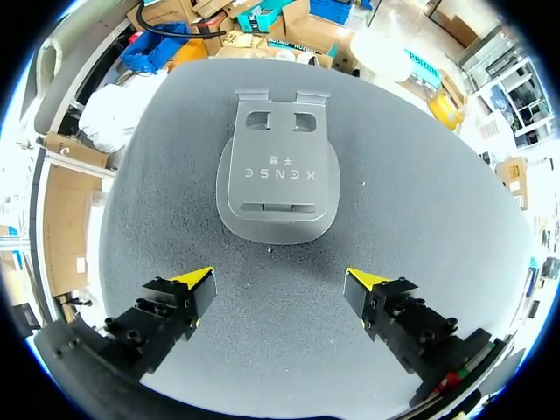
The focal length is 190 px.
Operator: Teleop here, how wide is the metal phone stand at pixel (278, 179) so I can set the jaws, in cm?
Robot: 8.4
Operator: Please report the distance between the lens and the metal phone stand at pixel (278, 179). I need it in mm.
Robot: 104
